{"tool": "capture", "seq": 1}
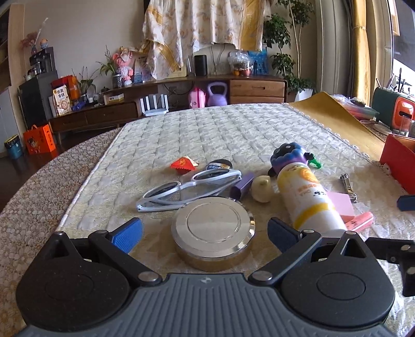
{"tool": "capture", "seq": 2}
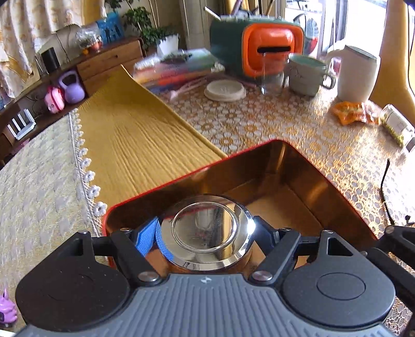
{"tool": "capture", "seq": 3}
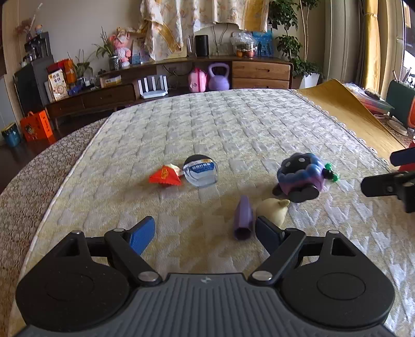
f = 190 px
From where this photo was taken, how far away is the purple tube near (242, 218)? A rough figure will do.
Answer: 16 cm.
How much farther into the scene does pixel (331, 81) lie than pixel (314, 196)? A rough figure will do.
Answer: 32 cm.
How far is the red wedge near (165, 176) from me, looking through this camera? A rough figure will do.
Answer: 20 cm.
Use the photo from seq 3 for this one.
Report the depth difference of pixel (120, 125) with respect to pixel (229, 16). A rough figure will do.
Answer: -85 cm.
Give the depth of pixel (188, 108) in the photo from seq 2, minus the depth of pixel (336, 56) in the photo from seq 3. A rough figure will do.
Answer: -83 cm.
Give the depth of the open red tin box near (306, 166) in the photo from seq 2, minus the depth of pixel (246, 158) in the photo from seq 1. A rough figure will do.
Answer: -15 cm.
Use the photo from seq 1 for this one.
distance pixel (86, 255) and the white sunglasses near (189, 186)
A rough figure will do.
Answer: 16 cm.
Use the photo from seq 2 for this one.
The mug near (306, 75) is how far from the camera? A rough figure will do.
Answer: 31 cm.
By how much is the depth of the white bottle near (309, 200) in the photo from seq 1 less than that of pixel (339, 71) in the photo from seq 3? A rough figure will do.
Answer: 108 cm.
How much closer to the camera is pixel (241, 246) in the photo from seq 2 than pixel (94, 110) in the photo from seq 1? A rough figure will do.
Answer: 148 cm.
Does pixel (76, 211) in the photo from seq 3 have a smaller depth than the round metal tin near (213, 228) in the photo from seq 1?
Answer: No.
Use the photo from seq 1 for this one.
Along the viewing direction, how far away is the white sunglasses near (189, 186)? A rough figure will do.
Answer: 23 cm.
